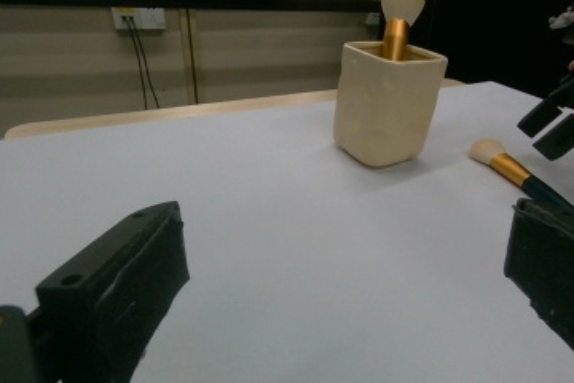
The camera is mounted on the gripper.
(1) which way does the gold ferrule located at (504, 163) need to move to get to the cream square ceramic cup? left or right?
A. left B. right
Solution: A.
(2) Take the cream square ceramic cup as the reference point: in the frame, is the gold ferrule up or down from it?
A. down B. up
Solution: A.
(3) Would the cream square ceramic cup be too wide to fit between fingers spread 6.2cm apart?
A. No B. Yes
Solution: B.
